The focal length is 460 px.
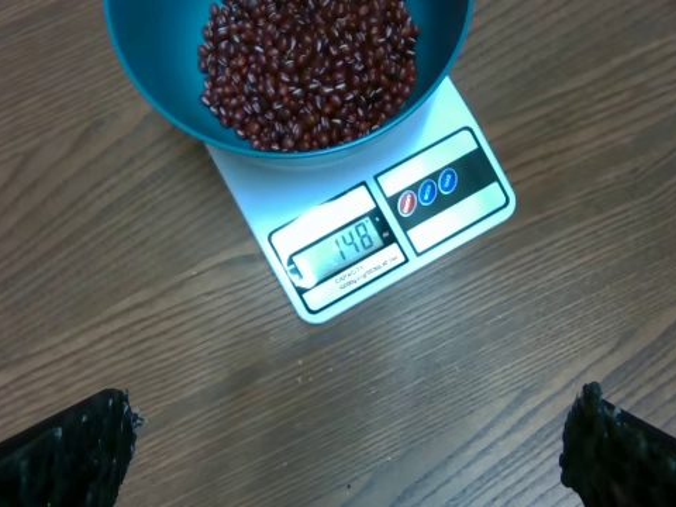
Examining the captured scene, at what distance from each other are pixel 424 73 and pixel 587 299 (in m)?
0.174

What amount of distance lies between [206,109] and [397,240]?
0.132 meters

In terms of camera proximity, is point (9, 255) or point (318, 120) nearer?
point (318, 120)

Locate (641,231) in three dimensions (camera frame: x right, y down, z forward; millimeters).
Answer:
(198, -14, 289)

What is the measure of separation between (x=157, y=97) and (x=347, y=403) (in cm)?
19.9

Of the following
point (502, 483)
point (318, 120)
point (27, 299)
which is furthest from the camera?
point (27, 299)

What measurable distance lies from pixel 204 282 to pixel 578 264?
239 mm

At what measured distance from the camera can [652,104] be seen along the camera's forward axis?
0.298 metres

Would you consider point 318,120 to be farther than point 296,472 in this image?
No

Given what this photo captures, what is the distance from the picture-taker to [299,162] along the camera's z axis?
216mm

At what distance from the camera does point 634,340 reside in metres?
0.281

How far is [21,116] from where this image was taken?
312 mm

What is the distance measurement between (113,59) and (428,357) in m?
0.289

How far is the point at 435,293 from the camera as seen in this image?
289mm

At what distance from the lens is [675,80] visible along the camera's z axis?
29.9cm

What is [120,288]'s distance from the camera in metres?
0.296

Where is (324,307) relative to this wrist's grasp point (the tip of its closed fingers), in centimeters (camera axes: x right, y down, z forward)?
(-1.1, -0.2, 18.0)

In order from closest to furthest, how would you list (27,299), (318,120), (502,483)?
(318,120), (502,483), (27,299)

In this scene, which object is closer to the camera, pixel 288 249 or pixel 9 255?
pixel 288 249

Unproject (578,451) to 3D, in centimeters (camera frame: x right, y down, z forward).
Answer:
(5.1, 4.2, 9.4)

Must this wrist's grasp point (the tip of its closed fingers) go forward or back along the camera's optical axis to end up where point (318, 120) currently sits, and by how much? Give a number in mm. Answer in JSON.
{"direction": "forward", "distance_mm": 151}

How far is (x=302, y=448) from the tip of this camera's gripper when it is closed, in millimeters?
206

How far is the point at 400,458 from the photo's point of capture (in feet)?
0.912

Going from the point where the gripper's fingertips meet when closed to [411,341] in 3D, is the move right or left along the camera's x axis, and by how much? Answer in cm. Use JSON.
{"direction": "right", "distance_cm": 4.4}

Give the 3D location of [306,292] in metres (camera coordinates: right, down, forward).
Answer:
(-0.018, 0.023, 0.274)

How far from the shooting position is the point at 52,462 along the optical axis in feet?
0.241

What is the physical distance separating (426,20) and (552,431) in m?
0.256
